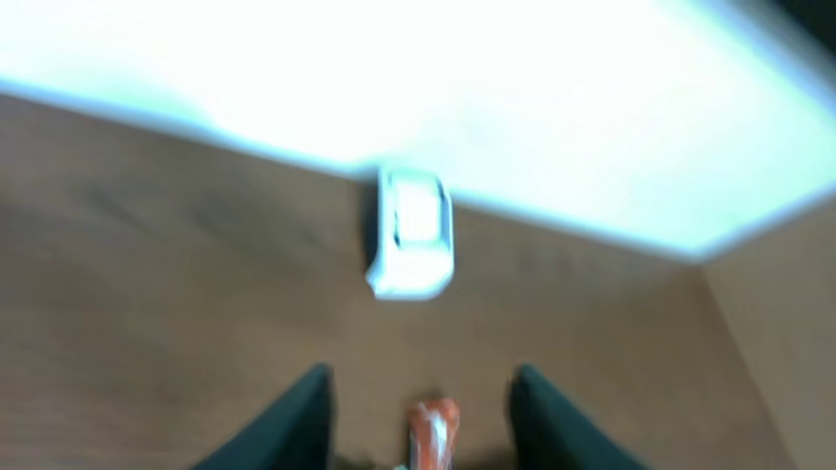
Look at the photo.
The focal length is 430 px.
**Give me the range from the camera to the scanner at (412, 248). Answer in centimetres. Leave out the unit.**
45.8

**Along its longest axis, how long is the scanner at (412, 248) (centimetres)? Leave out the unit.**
15.2

